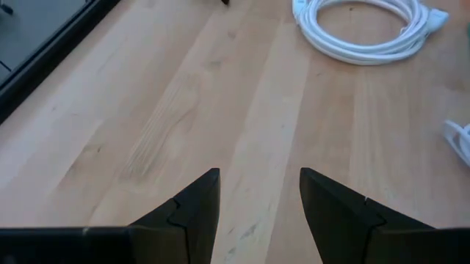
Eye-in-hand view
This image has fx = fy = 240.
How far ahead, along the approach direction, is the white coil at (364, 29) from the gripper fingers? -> Roughly 204mm ahead of the tips.
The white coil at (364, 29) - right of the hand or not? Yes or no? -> Yes
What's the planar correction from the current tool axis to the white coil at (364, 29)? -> Shift 138mm to the right and 77mm up.
